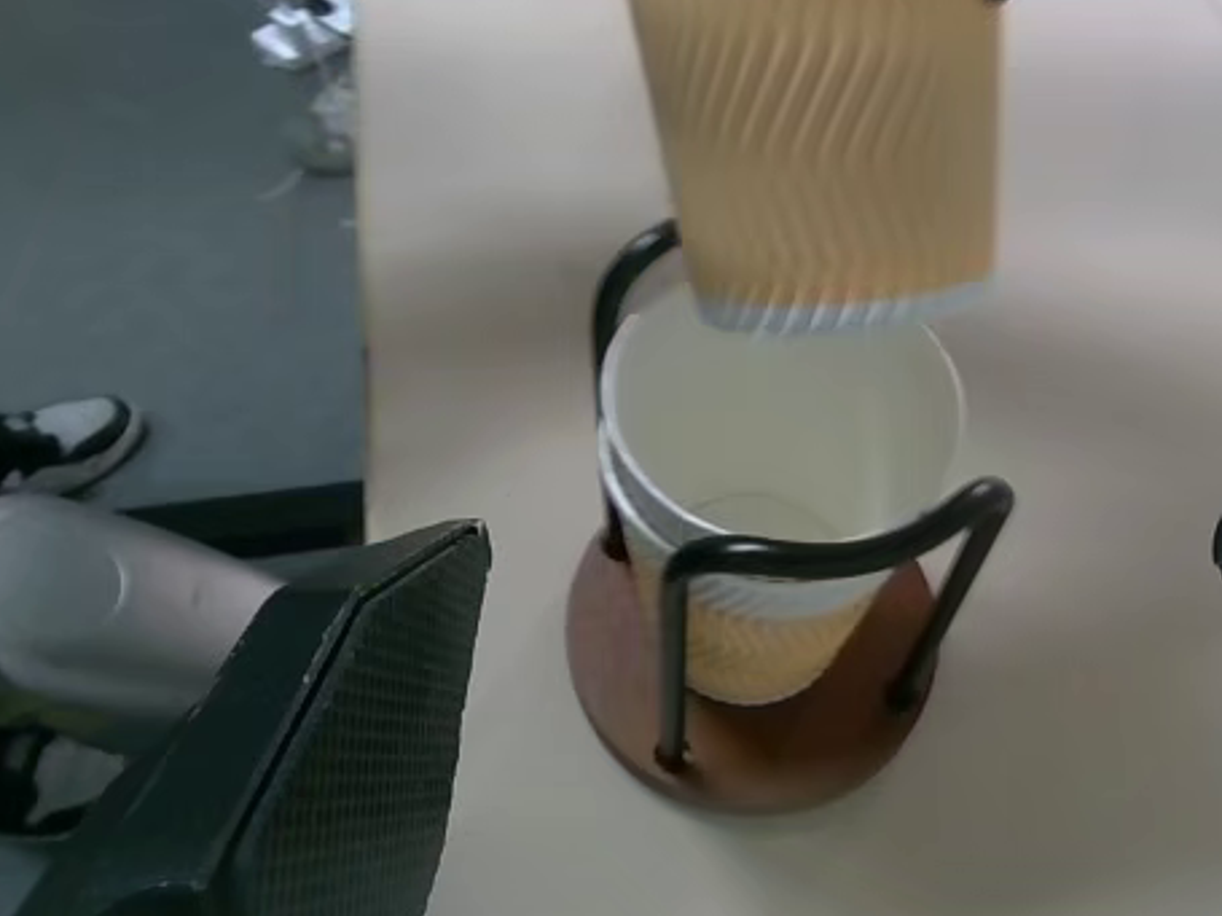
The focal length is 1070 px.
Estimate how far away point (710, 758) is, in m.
0.266
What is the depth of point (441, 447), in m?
0.314
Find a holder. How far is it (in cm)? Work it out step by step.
Position in the image: (801, 750)
Opposite edges: (571, 658), (941, 642)
Apparent size = √((941 − 571)² + (658 − 642)²) = 370 px
Actual size ≈ 9.7 cm
Depth = focal length × actual size / apparent size = 1070 × 9.7 / 370 = 28.1 cm
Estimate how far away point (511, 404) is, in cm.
32.5
